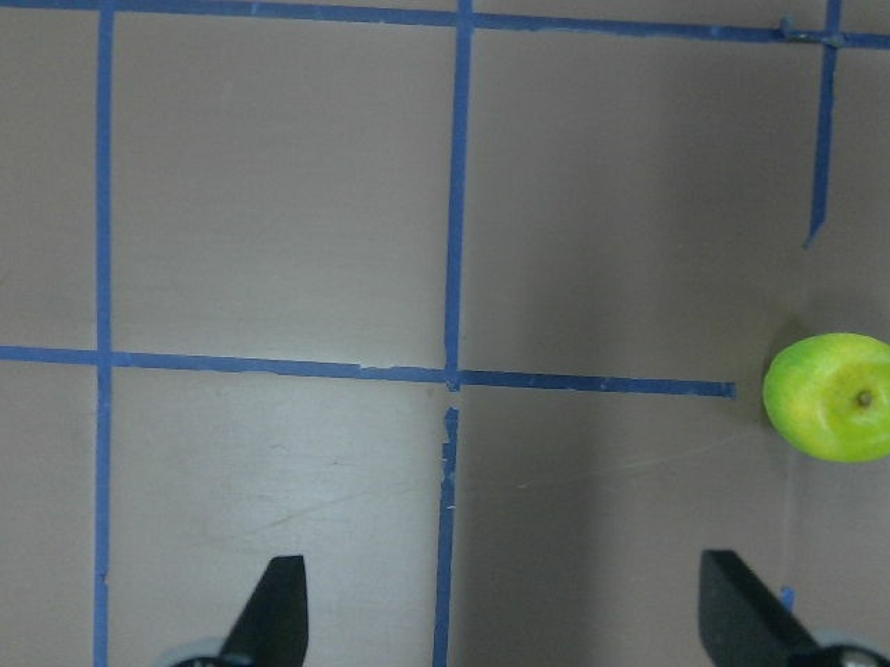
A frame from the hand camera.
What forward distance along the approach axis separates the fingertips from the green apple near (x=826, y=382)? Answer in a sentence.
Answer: The along-axis distance from the fingertips to the green apple near (x=826, y=382) works out to 22.9 centimeters.
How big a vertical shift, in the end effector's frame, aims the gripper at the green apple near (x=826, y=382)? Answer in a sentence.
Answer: For the arm to point straight at the green apple near (x=826, y=382), its up/down shift in the gripper's own frame is 0.4 centimeters up.
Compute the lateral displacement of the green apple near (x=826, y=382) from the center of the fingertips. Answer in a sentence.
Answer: Compared with the fingertips, the green apple near (x=826, y=382) sits off to the side by 21.2 centimeters right.
